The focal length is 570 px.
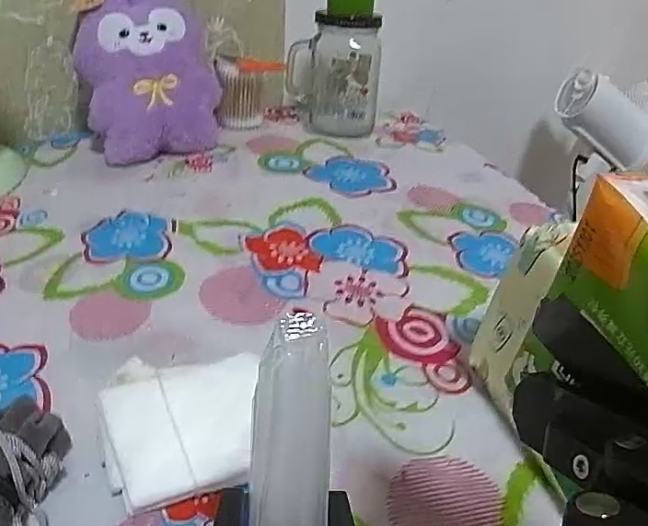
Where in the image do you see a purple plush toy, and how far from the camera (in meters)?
(151, 72), 0.529 meters

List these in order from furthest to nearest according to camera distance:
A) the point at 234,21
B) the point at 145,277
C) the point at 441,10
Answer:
1. the point at 441,10
2. the point at 234,21
3. the point at 145,277

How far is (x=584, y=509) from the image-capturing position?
69mm

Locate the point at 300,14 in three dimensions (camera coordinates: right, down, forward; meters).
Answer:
(-0.024, -0.323, 0.682)

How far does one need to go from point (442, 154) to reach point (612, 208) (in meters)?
0.53

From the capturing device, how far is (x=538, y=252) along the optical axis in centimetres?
25.0

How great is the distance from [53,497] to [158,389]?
0.07 metres

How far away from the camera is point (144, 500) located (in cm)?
21.6

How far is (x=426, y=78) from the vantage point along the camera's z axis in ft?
2.62

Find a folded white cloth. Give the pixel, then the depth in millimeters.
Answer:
[179,430], 239 millimeters

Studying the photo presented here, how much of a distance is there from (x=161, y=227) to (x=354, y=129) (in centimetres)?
27.9

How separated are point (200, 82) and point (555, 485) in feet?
1.62

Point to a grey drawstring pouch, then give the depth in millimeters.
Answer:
(8, 453), 199 millimeters

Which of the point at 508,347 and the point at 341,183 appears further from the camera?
the point at 341,183

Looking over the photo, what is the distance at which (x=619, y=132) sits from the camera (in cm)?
75.4

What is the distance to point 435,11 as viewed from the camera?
0.75m

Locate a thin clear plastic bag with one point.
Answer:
(289, 444)

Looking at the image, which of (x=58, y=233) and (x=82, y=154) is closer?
(x=58, y=233)

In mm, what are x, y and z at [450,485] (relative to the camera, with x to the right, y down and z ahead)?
(62, 104, 252)

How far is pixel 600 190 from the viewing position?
0.10 m

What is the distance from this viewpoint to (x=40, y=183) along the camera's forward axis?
0.51 metres
